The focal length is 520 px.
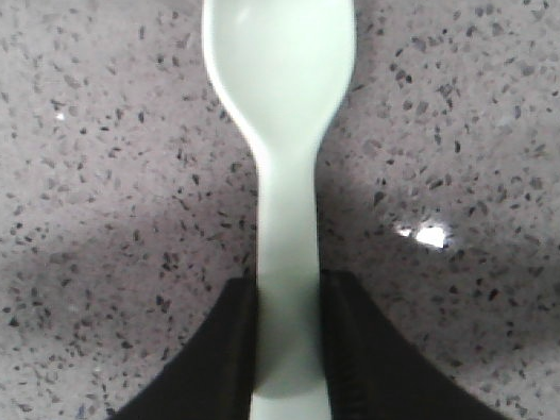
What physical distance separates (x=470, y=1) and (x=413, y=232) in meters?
0.054

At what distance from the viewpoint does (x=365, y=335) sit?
0.090m

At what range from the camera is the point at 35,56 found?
0.402ft

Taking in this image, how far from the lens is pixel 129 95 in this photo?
12.3 cm

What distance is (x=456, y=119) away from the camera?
119mm

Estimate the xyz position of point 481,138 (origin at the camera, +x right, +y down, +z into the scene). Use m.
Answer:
(0.047, -0.016, 0.120)

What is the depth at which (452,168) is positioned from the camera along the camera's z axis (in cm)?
12.2

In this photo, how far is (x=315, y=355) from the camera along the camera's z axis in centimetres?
8.8

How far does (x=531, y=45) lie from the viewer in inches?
4.53

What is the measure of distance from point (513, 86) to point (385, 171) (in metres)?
0.034

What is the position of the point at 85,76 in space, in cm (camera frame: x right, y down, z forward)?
(-4.6, -3.2, 12.3)

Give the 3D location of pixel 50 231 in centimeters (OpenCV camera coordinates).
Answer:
(-5.6, 0.5, 13.1)

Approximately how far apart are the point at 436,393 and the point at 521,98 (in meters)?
0.074

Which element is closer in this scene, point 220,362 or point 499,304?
point 220,362

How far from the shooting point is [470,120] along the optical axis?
0.119 meters

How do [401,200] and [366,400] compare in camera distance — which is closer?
[366,400]

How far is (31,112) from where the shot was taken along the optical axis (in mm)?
125

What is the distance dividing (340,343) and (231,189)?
50mm

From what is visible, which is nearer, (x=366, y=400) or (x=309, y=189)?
(x=366, y=400)

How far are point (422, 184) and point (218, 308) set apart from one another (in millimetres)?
57

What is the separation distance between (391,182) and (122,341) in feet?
0.255
